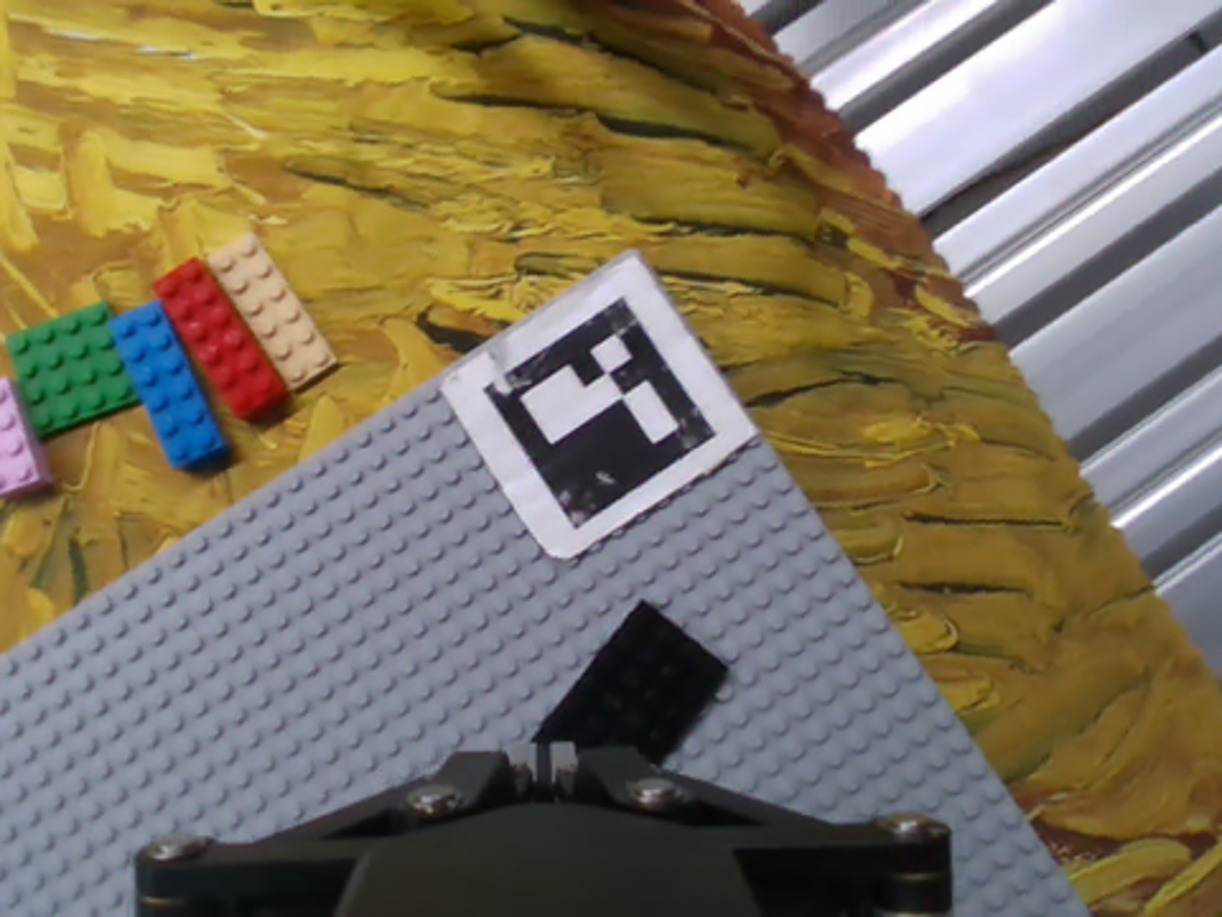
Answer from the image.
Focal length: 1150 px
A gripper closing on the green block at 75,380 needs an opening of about 1 inch.
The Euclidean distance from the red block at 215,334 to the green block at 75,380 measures 2 inches.
